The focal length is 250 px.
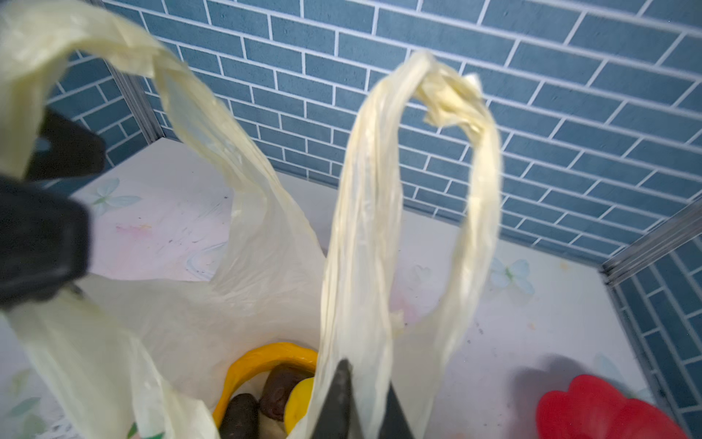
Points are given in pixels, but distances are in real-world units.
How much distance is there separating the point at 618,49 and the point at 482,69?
0.555 ft

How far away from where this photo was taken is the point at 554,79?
38.1 centimetres

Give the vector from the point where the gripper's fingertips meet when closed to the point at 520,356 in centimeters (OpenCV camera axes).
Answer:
(28.0, 15.4, 32.1)

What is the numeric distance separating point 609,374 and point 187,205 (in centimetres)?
84.7

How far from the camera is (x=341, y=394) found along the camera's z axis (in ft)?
0.24

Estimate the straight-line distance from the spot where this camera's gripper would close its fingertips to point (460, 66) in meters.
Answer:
0.46

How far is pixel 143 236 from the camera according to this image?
0.47 m

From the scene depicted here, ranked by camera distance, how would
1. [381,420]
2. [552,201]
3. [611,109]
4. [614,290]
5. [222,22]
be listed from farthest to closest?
[614,290] > [552,201] > [222,22] > [611,109] > [381,420]

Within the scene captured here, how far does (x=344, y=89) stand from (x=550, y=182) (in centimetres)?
44.2

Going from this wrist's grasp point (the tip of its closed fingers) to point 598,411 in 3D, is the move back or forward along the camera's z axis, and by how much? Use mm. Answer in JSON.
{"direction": "forward", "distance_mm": 254}

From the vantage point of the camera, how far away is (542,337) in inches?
17.45

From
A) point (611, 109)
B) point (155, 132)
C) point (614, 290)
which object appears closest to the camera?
point (611, 109)

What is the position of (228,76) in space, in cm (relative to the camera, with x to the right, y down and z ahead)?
(-26.5, -29.5, 52.0)

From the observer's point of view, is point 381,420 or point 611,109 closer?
point 381,420

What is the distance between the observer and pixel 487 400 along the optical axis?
1.205 ft

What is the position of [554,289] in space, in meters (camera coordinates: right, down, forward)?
(0.417, 0.122, 0.510)

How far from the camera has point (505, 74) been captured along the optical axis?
393mm

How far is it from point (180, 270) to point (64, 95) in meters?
0.43

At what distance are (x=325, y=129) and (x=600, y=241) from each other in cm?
65.7

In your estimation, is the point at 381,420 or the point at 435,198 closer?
the point at 381,420

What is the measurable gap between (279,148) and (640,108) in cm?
66.6

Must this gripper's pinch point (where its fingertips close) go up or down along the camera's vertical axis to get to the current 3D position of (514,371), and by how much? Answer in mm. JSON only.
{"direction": "down", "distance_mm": 169}

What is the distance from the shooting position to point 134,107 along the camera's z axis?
2.015 ft

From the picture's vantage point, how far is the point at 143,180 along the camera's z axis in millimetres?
555

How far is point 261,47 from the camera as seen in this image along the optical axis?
0.46 metres

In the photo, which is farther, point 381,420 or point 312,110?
point 312,110

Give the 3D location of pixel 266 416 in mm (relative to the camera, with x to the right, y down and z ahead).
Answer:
(-96, 194, 270)
